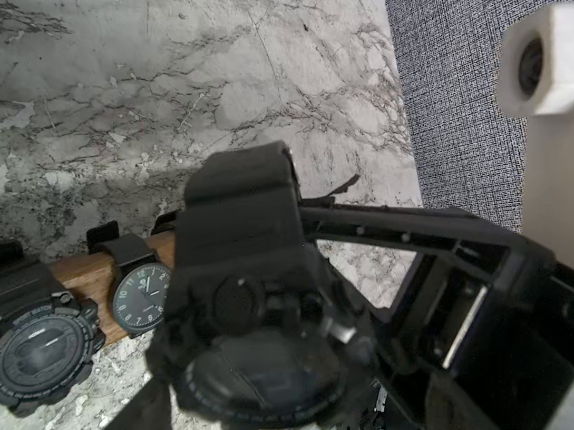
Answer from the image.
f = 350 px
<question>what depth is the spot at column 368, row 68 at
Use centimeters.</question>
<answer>57.4 cm.</answer>
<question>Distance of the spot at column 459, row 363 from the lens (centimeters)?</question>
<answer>10.3 cm.</answer>
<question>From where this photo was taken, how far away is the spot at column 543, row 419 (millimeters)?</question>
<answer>86 mm.</answer>
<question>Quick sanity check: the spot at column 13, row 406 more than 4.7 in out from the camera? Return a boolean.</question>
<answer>True</answer>
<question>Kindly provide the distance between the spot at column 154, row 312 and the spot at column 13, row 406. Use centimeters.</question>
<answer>7.3 cm.</answer>
